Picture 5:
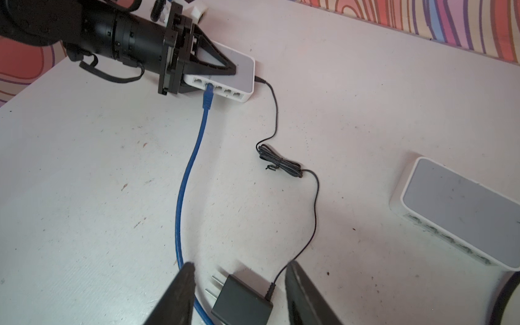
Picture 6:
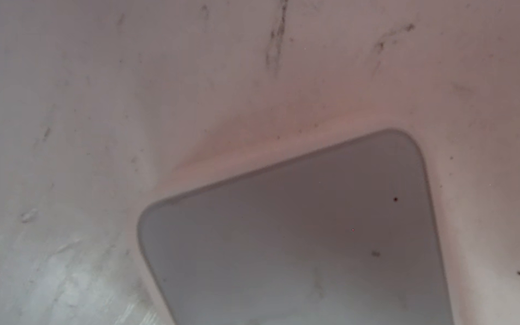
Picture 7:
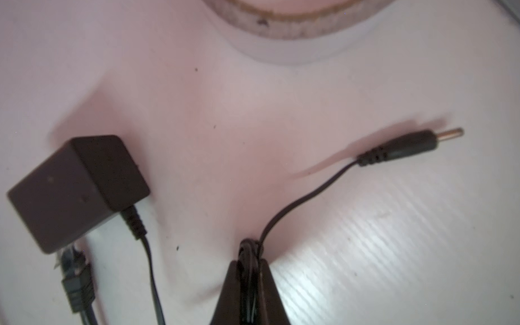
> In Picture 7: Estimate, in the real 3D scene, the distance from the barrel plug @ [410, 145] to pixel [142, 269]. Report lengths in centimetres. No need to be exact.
15 cm
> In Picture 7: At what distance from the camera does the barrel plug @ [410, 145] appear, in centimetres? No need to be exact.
It's about 8 cm away.
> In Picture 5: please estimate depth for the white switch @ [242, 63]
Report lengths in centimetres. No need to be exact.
Roughly 31 cm from the viewpoint.
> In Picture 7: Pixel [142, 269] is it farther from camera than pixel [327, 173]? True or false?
True
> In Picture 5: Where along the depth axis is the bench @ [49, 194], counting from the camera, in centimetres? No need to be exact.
I'd say 26 cm.
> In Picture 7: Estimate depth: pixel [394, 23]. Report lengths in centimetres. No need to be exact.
It's roughly 7 cm from the lens.
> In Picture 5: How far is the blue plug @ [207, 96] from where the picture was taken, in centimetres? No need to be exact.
Around 28 cm.
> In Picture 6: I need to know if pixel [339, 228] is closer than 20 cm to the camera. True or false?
True
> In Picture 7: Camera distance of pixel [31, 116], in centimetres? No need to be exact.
10 cm, roughly.
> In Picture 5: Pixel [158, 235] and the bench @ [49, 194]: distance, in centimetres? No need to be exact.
Roughly 18 cm in a straight line.
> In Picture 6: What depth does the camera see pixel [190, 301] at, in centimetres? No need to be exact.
Its depth is about 9 cm.
